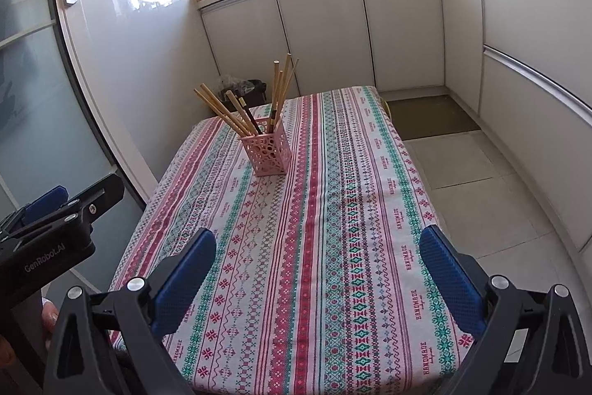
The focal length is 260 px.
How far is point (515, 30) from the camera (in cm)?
53.8
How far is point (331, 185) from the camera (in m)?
0.46
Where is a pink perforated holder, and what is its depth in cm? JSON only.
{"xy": [268, 152], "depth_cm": 48.5}
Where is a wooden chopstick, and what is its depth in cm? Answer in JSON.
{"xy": [232, 122], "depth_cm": 45.7}
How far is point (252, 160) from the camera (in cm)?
50.1
